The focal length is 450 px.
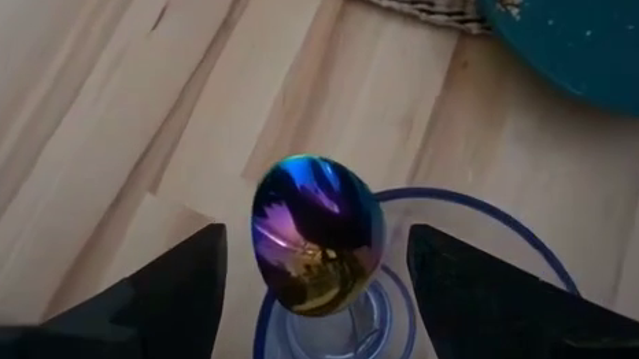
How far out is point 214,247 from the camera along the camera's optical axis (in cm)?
9.1

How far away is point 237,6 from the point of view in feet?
0.933

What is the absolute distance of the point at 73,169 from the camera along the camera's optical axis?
250 mm

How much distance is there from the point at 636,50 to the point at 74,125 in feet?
1.174

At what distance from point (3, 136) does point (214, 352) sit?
0.178m

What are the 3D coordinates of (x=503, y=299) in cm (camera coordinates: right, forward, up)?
(2.9, 7.2, -1.9)

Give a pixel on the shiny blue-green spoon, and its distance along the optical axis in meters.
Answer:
[316, 233], 0.108 meters

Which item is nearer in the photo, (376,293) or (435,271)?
(435,271)

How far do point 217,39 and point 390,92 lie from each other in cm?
11.5

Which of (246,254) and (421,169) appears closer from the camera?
(246,254)

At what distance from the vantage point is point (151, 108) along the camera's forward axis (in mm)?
263

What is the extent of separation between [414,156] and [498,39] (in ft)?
0.338

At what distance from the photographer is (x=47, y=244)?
9.41 inches

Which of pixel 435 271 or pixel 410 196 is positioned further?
pixel 410 196

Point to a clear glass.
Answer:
(336, 332)

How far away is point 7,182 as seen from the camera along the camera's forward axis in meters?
0.243

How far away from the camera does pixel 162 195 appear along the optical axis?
25.4 centimetres

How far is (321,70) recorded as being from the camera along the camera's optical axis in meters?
0.283

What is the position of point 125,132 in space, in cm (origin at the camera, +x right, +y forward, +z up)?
(-11.7, 25.8, 2.8)
